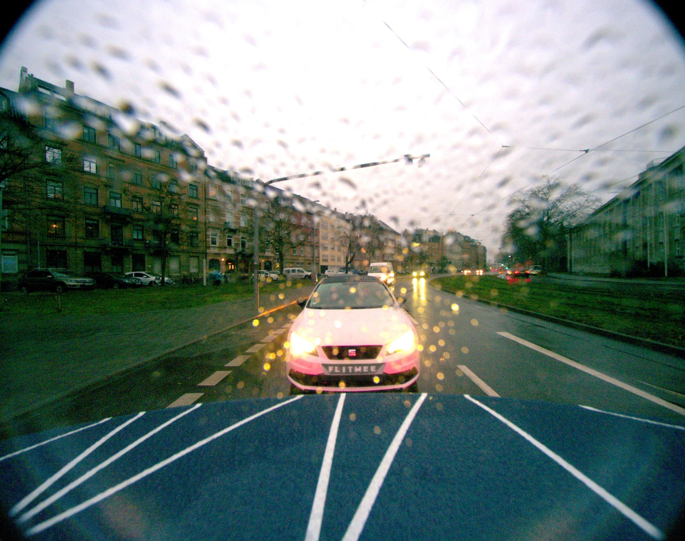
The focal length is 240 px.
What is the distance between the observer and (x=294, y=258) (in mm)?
51166

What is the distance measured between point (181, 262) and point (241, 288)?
19529 millimetres

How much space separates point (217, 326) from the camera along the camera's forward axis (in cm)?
765

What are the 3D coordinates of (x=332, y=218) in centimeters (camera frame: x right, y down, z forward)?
(-292, -1413, 6261)

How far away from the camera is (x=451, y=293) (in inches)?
580

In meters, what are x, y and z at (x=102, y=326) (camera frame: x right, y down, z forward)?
(-7.09, 1.55, 7.05)

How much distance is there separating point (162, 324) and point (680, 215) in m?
41.6

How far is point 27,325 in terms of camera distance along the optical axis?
23.3 ft

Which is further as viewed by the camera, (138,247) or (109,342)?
(138,247)

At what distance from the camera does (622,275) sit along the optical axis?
2336cm

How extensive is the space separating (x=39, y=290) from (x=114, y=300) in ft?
28.4

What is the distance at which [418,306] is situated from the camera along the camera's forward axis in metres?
10.5

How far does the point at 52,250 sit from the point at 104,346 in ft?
99.5

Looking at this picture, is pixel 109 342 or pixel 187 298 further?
pixel 187 298

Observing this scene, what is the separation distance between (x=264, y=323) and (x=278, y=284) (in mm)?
18310

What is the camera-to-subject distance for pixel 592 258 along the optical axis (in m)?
52.4

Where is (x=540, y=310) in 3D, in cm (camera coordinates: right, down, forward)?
(666, 128, 816)

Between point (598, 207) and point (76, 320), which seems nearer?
point (76, 320)

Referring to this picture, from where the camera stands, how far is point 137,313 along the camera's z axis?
911 centimetres

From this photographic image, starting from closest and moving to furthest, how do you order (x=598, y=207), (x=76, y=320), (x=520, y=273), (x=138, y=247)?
(x=76, y=320), (x=138, y=247), (x=520, y=273), (x=598, y=207)

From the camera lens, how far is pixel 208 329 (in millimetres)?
7246

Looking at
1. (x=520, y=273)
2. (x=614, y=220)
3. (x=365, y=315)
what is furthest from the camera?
(x=614, y=220)

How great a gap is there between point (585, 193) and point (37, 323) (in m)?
59.4
